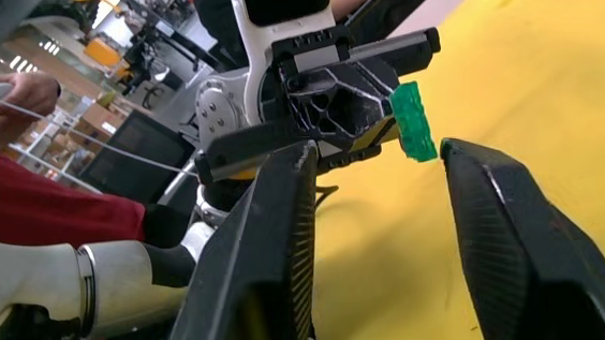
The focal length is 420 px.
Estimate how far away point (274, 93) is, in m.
0.18
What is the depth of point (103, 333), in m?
0.29
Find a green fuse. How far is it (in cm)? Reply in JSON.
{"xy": [414, 121], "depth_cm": 10.8}
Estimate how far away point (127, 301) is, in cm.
30.2
